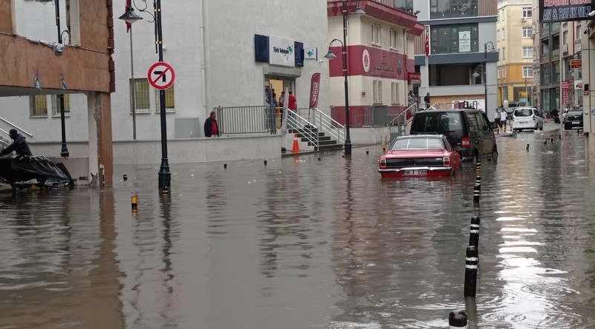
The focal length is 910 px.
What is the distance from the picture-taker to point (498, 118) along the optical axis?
2602 inches

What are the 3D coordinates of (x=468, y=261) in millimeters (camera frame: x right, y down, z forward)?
(1487, 843, 7939)

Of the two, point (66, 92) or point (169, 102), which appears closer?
point (66, 92)

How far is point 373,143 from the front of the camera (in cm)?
5019

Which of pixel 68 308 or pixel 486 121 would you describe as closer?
pixel 68 308

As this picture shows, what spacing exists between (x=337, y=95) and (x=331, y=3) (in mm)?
5695

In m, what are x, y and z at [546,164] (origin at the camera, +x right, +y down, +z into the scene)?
(7.74, 0.00, 28.30)

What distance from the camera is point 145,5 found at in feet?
121

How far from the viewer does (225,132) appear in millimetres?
38140

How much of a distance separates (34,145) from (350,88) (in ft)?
77.6

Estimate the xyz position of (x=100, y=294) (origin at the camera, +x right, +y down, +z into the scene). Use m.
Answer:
(-1.94, 1.28, 9.00)

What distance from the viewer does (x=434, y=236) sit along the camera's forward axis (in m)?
12.6

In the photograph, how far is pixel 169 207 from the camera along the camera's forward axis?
59.5 feet

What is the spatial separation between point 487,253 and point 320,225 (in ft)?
12.7

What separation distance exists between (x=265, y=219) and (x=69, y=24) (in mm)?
10036

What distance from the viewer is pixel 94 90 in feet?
76.5

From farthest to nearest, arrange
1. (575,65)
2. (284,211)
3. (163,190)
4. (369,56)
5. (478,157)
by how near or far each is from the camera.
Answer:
(369,56), (575,65), (478,157), (163,190), (284,211)

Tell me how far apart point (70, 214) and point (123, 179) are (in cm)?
958

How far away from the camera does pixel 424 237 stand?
1252 centimetres

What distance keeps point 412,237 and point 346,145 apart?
85.6ft

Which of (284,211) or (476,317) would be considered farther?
(284,211)

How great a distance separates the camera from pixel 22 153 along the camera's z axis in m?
24.7

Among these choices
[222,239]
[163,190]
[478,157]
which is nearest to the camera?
[222,239]
